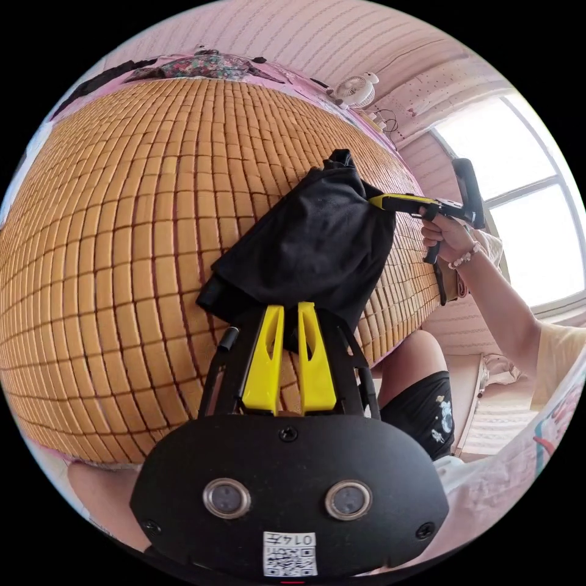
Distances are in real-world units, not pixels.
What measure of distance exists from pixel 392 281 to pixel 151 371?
379 millimetres

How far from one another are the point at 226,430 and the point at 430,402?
352 millimetres

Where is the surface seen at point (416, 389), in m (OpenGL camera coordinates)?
(0.228, -0.173, -0.250)

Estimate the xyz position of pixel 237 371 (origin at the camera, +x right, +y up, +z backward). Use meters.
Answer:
(-0.027, -0.033, -0.070)

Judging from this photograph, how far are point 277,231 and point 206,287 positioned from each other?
0.09 m

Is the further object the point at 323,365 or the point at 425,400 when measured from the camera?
the point at 425,400

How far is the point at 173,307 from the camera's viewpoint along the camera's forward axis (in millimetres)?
128

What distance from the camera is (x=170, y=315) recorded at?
0.411 feet

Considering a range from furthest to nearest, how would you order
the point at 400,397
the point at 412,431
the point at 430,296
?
the point at 430,296, the point at 400,397, the point at 412,431

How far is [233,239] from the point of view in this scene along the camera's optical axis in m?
0.17

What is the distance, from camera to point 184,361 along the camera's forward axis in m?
0.12

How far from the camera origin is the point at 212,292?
142 millimetres

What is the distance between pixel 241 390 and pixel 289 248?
0.13m

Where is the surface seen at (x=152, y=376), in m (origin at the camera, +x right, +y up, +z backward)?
(-0.123, -0.067, -0.106)

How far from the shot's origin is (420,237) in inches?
18.85

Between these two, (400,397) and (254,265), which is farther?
(400,397)

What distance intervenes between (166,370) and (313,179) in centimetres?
25.5

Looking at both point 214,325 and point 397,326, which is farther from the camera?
point 397,326

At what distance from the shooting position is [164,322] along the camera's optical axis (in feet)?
0.40

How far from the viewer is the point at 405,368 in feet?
0.99

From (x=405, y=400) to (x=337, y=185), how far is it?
14.56 inches

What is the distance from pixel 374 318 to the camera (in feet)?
0.83

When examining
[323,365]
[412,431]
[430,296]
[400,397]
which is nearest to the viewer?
[323,365]
